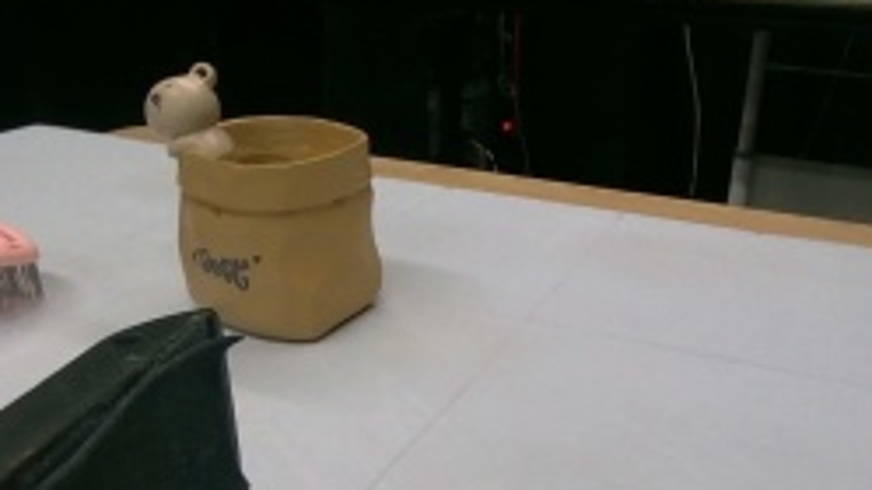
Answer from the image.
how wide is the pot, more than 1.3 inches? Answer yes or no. yes
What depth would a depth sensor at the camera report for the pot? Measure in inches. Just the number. 11.5
